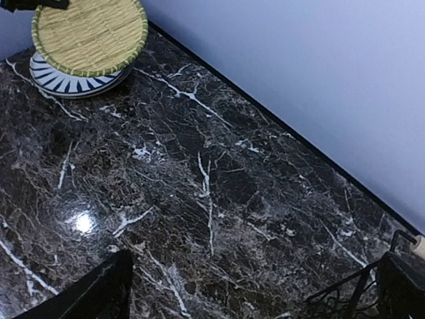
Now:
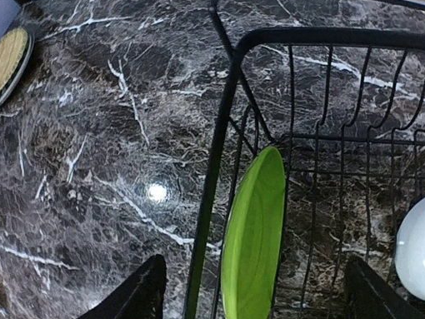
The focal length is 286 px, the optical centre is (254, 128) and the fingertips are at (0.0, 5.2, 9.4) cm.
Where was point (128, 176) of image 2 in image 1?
[183, 271]
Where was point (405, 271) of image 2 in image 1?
out of view
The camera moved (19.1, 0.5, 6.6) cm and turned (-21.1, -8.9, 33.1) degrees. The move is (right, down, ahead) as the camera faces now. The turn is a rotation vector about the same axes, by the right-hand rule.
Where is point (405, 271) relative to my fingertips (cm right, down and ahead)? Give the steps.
In image 1: out of view, so can't triangulate
Depth: about 20.3 cm
Right of the camera: about 13.1 cm
Down from the camera: about 12.5 cm
Offset = (right, down, depth) - fingertips = (13.1, 12.5, 20.3) - (0.0, 5.2, 9.4) = (13.1, 7.3, 10.9) cm
If I closed now, would that point be between the fingertips? no
